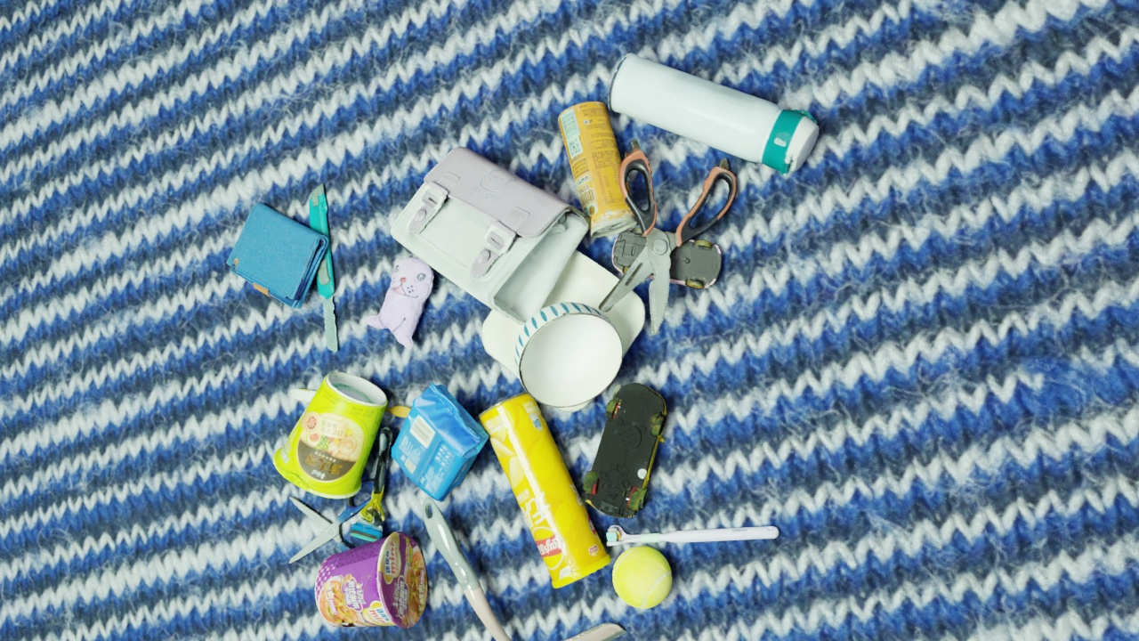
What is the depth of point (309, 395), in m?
1.039
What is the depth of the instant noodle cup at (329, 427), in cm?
98.9
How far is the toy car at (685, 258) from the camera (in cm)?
91.3
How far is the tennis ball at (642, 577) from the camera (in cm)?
89.1
